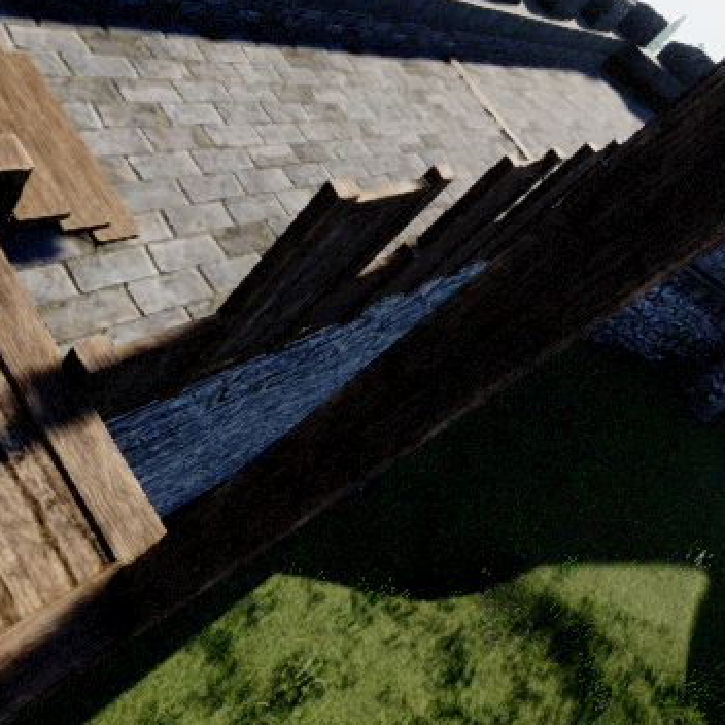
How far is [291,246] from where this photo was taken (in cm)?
349

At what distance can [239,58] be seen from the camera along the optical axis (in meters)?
6.90

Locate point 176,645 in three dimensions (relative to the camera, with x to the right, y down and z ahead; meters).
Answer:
(-2.89, 4.36, 11.46)

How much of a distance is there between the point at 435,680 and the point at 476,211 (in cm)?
1075

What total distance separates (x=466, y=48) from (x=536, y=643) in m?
12.2

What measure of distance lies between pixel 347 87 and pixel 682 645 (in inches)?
591

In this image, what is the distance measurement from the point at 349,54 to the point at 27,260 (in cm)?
581

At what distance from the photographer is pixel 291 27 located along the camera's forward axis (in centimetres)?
765

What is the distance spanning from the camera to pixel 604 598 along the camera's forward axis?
15904mm

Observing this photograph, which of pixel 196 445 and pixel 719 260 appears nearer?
pixel 196 445

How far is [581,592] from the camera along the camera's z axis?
1577cm

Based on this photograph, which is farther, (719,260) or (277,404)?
(719,260)

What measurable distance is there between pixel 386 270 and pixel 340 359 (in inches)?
141

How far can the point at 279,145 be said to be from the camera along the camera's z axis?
258 inches

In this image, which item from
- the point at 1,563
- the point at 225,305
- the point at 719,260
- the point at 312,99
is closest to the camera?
the point at 1,563

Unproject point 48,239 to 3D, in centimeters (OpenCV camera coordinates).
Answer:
(-209, -86, 452)

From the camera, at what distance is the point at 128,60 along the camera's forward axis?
19.1ft

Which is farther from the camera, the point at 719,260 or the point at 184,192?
the point at 719,260

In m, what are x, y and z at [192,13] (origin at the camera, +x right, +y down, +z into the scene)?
(-1.75, -3.64, 6.55)

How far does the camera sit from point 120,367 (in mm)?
3599

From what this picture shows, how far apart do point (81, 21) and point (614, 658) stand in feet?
50.7

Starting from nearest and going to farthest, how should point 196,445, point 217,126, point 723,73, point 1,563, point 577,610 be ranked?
point 723,73, point 1,563, point 217,126, point 196,445, point 577,610

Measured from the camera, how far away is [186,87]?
6.12 metres
